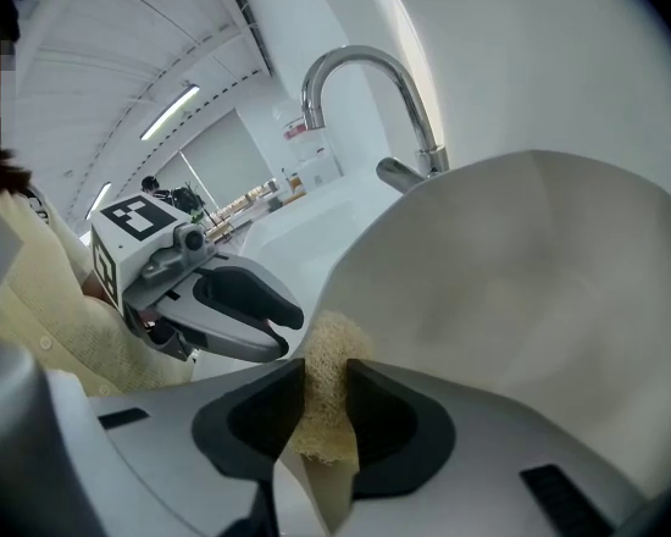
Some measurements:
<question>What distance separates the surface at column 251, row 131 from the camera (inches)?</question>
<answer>about 114.8 in</answer>
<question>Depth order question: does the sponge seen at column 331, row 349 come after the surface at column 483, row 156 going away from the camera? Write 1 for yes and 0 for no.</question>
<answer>0</answer>
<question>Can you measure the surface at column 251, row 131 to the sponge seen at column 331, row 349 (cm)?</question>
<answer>about 423.9 cm</answer>
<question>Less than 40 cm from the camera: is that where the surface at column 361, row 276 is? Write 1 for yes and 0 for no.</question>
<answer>1</answer>
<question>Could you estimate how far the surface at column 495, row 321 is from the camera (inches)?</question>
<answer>about 5.3 in</answer>
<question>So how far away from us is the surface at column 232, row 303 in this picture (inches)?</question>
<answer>about 6.6 in</answer>
